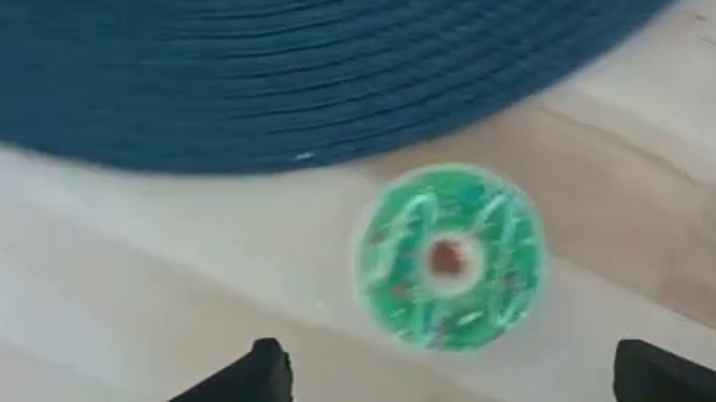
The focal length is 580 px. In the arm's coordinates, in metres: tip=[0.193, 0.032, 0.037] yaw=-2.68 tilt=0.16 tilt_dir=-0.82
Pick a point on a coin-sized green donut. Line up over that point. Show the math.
Coin-sized green donut: pixel (450, 259)
Spot straight below the gripper: (451, 317)
Error right in the image ~ -0.001 m
Error up in the image ~ 0.014 m
Image right, in the arm's axes = (cos(yaw), sin(yaw)) = (cos(-2.68), sin(-2.68)) = (-0.895, -0.445)
Image up, in the arm's axes = (-sin(yaw), cos(yaw)) = (0.445, -0.895)
Move = error right * image right + error up * image up = -0.001 * (-0.895, -0.445) + 0.014 * (0.445, -0.895) = (0.007, -0.012) m
Target = tip + move = (0.193, 0.032) + (0.007, -0.012) = (0.200, 0.020) m
Length of the move = sqrt(0.007**2 + (-0.012)**2) = 0.014 m
Already lined up (within 0.02 m)? 0.014 < 0.02, so yes
